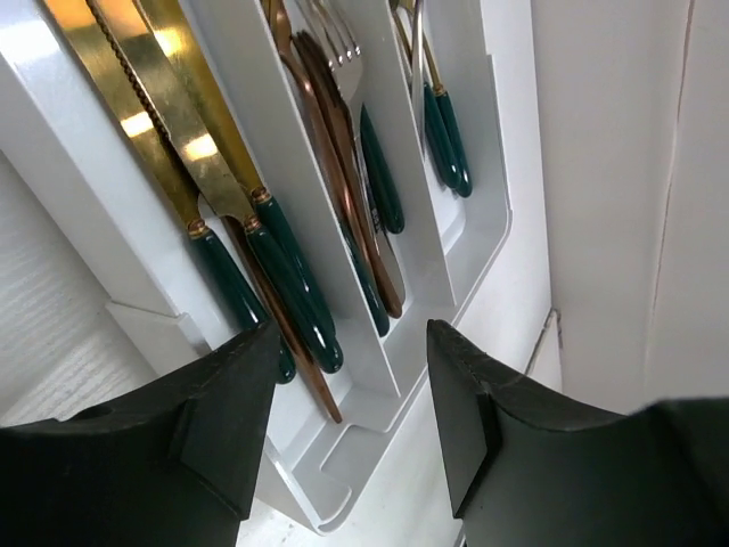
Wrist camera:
sideways offset of the dark green handle seen at x=388, y=204 from fingertips (m)	right 0.018
the gold blade seen at x=128, y=101 forward distance from tips along the tool axis (m)	0.050
end effector lateral offset to the gold blade seen at x=128, y=101 (m)	left 0.070
the dark green handle seen at x=388, y=204 offset from the gripper tips along pointing direction (m)	0.112
